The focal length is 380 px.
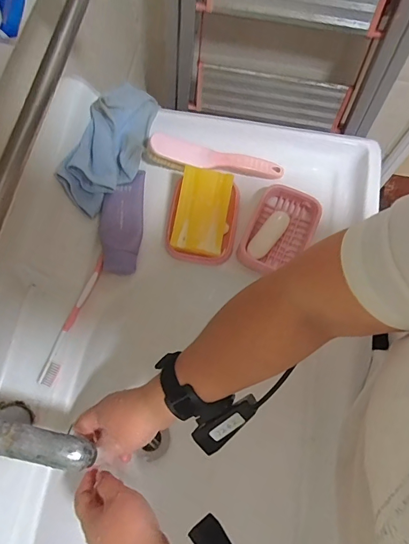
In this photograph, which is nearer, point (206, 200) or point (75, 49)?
point (206, 200)

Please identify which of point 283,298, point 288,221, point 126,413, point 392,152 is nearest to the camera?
point 283,298

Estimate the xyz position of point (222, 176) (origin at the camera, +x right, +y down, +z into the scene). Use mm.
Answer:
(24, -128, 511)

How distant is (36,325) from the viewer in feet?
1.595

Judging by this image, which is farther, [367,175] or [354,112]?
[354,112]

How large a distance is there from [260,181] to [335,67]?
0.465 m

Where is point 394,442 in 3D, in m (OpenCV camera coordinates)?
(0.109, 0.098, 0.220)

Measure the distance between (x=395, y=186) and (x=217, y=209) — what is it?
44.87 inches

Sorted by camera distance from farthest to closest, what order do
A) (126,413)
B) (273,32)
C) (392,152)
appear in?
1. (392,152)
2. (273,32)
3. (126,413)

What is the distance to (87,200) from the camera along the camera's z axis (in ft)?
1.703

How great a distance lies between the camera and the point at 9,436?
1.150 ft

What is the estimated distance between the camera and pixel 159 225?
553 millimetres

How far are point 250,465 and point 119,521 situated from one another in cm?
28.0

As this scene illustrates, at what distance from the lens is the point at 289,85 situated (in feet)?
2.623

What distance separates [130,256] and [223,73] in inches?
19.99

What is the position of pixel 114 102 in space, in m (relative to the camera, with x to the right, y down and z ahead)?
(-0.126, -0.238, 0.537)

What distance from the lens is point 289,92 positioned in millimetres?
814

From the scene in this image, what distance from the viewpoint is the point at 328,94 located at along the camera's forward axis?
0.808 metres

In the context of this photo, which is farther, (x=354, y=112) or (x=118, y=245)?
(x=354, y=112)

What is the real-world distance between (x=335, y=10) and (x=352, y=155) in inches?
11.03

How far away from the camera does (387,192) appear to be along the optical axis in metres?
1.377

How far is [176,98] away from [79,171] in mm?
497

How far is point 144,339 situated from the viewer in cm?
58.2
